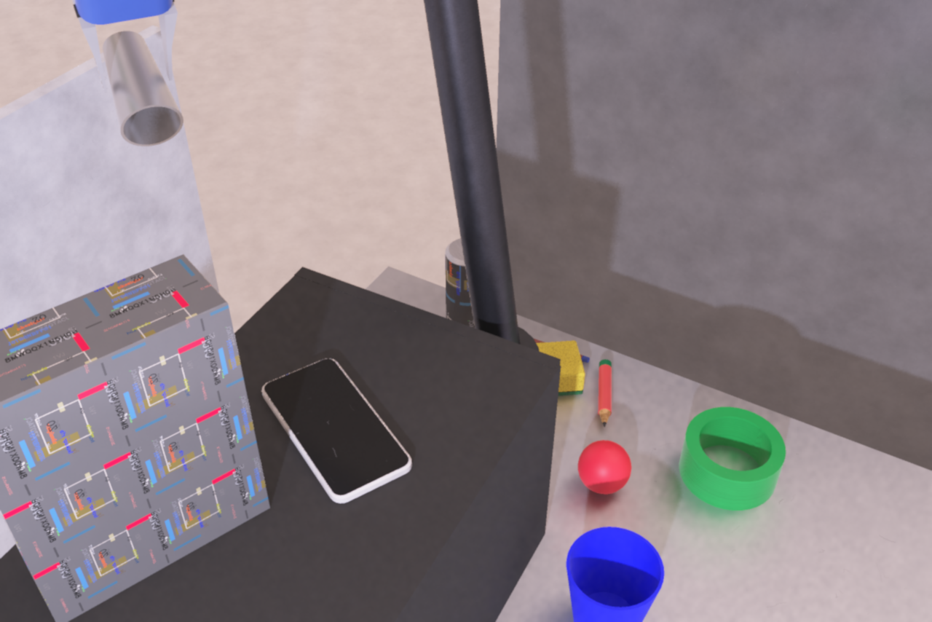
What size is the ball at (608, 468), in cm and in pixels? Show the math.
Real span ≈ 5.5 cm
Edges: (580, 454), (628, 479)
Apparent span = √((628 − 580)² + (479 − 454)²) = 54 px
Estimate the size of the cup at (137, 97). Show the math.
Real span ≈ 12.5 cm
Edges: (108, 37), (160, 143)
Apparent span = √((160 − 108)² + (143 − 37)²) = 118 px
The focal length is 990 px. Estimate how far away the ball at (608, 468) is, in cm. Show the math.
Depth = focal length × real span ÷ apparent span = 990 × 5.5 ÷ 54 = 100.8 cm
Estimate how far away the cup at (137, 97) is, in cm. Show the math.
Depth = focal length × real span ÷ apparent span = 990 × 12.5 ÷ 118 = 104.9 cm
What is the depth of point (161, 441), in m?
0.64
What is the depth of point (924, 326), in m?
1.36
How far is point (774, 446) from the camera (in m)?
1.05
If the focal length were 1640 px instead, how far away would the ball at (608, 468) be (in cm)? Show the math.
Depth = focal length × real span ÷ apparent span = 1640 × 5.5 ÷ 54 = 167.0 cm
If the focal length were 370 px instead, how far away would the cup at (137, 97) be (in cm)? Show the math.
Depth = focal length × real span ÷ apparent span = 370 × 12.5 ÷ 118 = 39.2 cm
